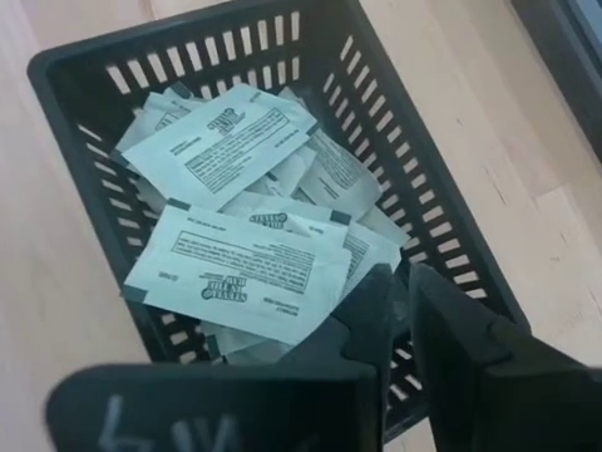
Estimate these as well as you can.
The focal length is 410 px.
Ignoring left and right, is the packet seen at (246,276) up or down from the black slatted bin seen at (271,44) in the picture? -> down
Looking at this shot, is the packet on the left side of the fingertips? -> Yes
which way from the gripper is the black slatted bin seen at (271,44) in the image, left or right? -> left
